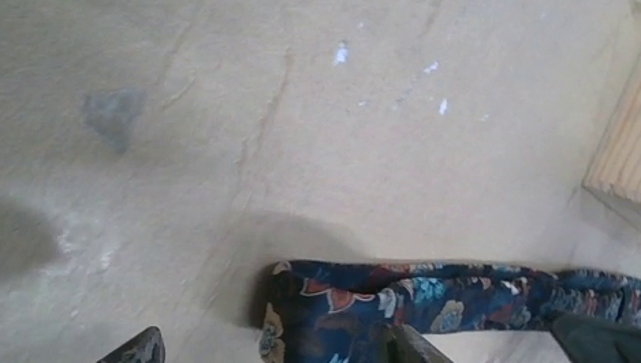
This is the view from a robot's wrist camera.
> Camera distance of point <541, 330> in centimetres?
around 41.8 centimetres
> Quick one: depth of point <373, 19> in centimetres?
around 21.5 centimetres
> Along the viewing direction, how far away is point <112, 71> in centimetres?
around 15.2 centimetres
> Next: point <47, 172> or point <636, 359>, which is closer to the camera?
point <47, 172>
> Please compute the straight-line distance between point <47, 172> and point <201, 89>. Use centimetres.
around 4.9 centimetres
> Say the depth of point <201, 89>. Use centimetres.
around 17.3 centimetres
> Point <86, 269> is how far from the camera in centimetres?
around 16.3 centimetres
